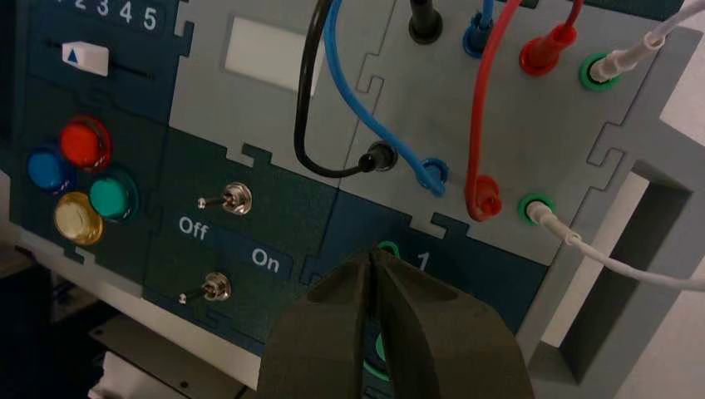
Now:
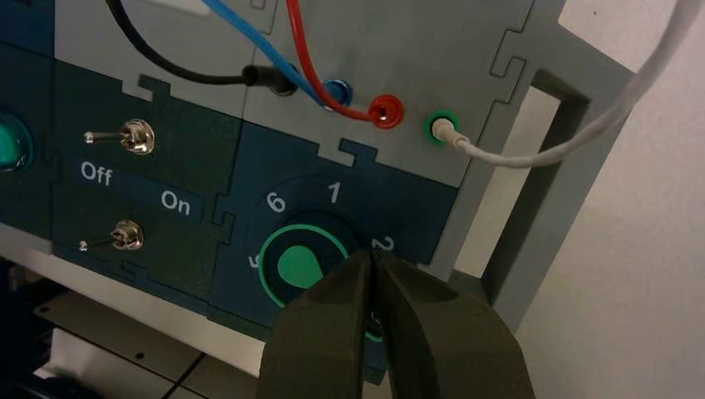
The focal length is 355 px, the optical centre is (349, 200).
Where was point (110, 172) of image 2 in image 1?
[205, 228]
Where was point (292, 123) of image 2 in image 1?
[386, 195]
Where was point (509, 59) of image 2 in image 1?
[607, 149]
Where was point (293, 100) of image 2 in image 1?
[391, 175]
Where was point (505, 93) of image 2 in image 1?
[601, 181]
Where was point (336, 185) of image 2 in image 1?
[425, 255]
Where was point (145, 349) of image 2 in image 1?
[189, 378]
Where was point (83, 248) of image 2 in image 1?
[182, 300]
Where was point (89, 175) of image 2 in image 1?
[186, 229]
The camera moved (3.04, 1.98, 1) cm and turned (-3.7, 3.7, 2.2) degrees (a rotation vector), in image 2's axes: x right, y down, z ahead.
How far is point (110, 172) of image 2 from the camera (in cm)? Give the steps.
Same point in image 1: (205, 228)
Lens distortion: small
Corrected for the turn = (205, 228) rotated by (3.7, -3.7, -2.2) degrees = (179, 212)
Disparity in x = 179 - 110 = 69 px
Pixels from centre = 179 - 349 = -170 px
Depth = (focal length * move right - pixels from centre * move ahead) / disparity = (355 * 3.04 - (-170) * 1) / 69 = (1079.2 - (-170)) / 69 = 1249.2 / 69 = 18.1 cm
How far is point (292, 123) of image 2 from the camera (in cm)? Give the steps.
Same point in image 1: (386, 195)
Lens distortion: small
Corrected for the turn = (386, 195) rotated by (3.7, -3.7, -2.2) degrees = (362, 171)
Disparity in x = 362 - 292 = 70 px
Pixels from centre = 362 - 349 = 13 px
Depth = (focal length * move right - pixels from centre * move ahead) / disparity = (355 * 3.04 - 13 * 1) / 70 = (1079.2 - 13) / 70 = 1066.2 / 70 = 15.2 cm
